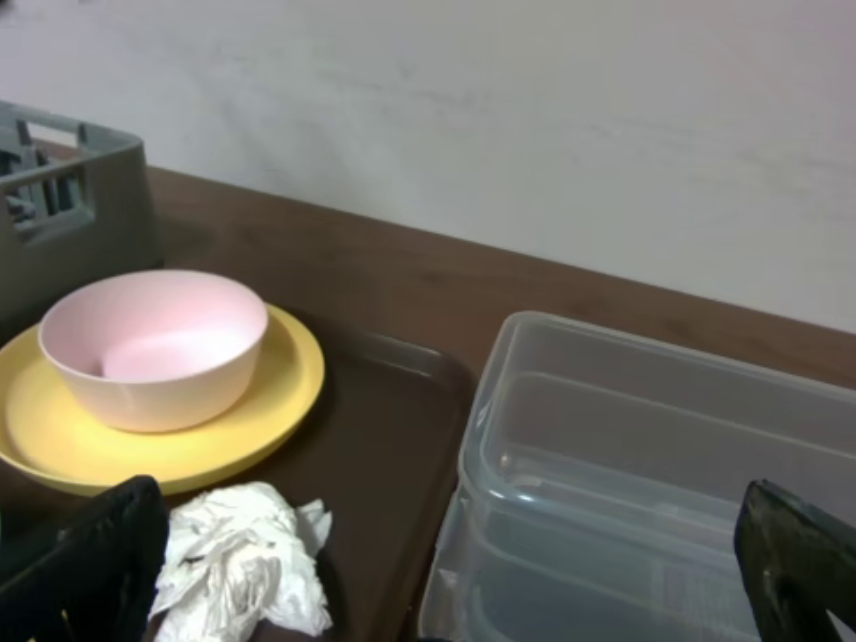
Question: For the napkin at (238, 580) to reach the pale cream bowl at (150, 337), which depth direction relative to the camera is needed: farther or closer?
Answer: farther

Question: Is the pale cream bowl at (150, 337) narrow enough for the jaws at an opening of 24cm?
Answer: Yes.

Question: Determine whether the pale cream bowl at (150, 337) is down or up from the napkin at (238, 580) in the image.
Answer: up

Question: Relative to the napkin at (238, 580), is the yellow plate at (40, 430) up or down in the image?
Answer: up

